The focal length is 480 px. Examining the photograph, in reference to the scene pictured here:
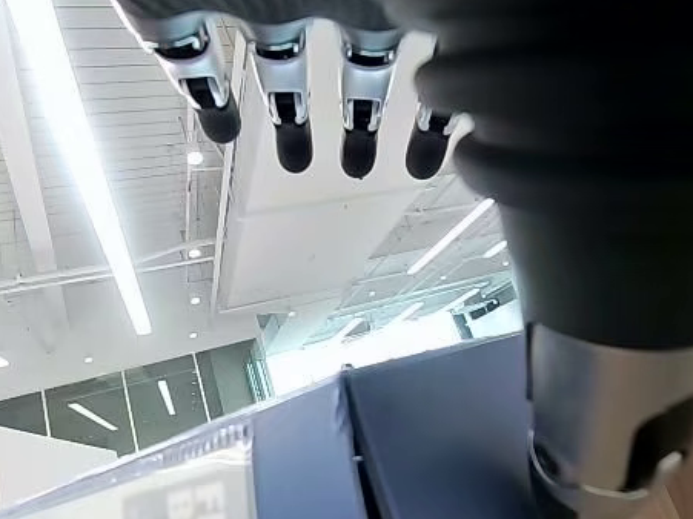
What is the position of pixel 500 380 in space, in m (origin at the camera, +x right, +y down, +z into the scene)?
(0.030, 0.024, 0.094)

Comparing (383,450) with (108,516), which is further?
(108,516)

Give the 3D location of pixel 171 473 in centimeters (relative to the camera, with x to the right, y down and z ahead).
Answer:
(-3.7, 4.5, 9.6)

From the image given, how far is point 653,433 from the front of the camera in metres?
0.067

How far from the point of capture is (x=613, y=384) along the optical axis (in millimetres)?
64

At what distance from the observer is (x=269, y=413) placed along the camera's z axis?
0.079 metres

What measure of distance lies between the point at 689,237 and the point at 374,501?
0.050m

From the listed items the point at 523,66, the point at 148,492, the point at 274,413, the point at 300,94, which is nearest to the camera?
the point at 523,66

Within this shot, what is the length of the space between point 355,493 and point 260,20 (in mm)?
81

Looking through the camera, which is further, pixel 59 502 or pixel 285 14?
pixel 59 502

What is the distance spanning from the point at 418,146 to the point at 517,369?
93 mm

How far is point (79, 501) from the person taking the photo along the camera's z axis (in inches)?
4.83

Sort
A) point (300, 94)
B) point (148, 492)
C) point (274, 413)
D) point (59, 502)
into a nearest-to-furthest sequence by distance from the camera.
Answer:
point (274, 413) → point (148, 492) → point (59, 502) → point (300, 94)

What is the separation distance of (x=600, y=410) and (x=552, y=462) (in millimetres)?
15

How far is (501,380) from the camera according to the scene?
9.5cm

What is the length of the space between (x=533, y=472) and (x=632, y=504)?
14 millimetres

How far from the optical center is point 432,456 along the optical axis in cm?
7.6

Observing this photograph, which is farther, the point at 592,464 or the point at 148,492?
the point at 148,492

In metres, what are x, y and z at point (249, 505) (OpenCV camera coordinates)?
(-0.017, 0.042, 0.079)

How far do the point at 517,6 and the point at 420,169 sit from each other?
12.5 cm

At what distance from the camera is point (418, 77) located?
0.219 ft

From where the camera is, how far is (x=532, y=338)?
0.236 ft

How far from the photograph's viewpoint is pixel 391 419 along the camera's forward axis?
0.073 meters
